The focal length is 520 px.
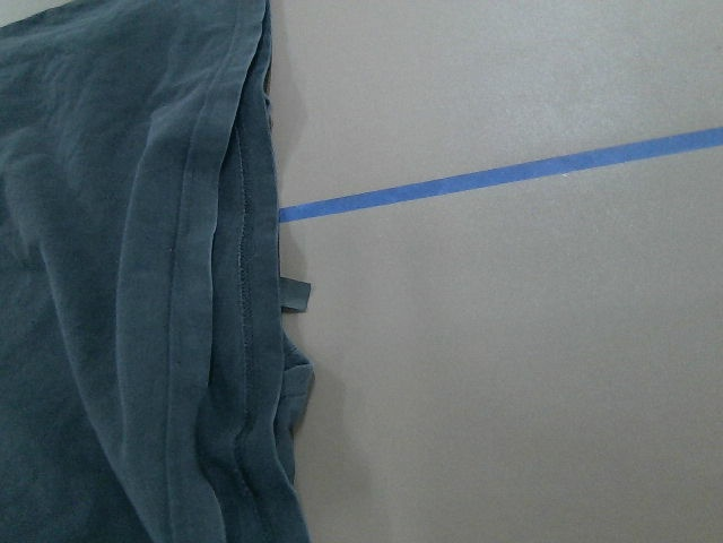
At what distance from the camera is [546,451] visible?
0.233m

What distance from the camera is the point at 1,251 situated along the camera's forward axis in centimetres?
36.3

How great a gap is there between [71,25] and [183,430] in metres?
0.364

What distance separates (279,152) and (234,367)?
140mm

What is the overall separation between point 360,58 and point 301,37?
0.170 feet

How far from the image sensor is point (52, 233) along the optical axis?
34.7 cm

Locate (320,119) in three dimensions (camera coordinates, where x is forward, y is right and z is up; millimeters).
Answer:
(330, -27, 95)

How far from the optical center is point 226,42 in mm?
367

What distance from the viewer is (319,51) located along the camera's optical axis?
1.149ft

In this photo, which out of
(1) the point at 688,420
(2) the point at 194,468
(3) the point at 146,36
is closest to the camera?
(1) the point at 688,420

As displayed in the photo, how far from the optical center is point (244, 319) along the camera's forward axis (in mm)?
280

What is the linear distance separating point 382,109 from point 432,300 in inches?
4.97

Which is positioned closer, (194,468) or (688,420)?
(688,420)

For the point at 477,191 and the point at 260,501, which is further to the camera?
the point at 477,191

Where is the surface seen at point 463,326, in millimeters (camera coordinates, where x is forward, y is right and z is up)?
(262, 51, -28)

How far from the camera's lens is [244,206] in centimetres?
31.7

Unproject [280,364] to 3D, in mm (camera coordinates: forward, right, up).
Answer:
(271, -43, -49)

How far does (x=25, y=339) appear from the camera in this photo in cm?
33.2

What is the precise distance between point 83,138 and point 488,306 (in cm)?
31.3

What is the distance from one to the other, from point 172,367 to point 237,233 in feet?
0.280

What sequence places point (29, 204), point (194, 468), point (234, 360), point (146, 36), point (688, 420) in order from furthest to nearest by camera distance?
point (146, 36), point (29, 204), point (234, 360), point (194, 468), point (688, 420)

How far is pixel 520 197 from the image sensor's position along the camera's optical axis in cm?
27.6

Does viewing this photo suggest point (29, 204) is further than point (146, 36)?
No
